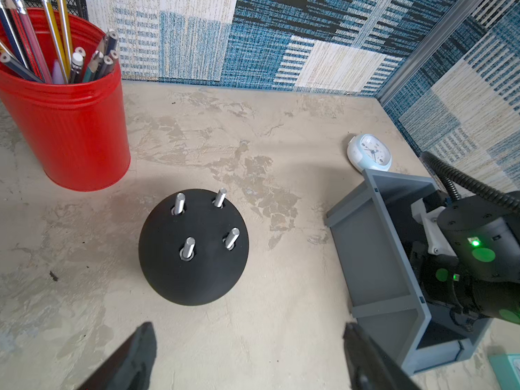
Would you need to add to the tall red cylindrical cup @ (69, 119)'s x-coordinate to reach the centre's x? yes
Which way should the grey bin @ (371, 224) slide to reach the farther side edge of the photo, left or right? left
